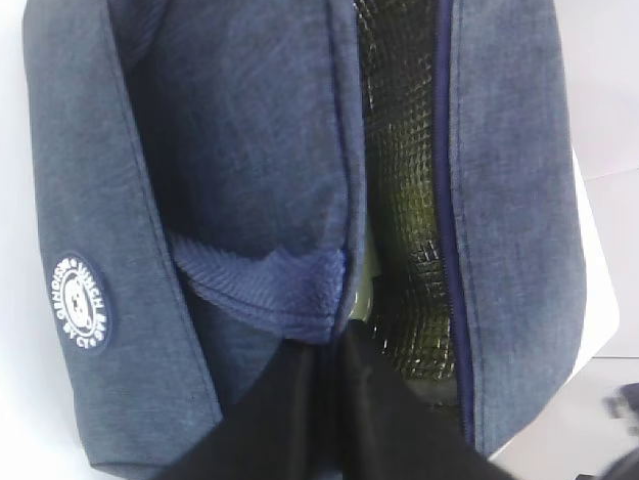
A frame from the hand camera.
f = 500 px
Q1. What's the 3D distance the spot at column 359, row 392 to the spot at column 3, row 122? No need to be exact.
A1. 200 millimetres.

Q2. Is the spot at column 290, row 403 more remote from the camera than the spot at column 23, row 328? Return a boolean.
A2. False

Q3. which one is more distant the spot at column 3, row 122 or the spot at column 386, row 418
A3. The spot at column 3, row 122.

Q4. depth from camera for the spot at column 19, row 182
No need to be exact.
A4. 211 millimetres.

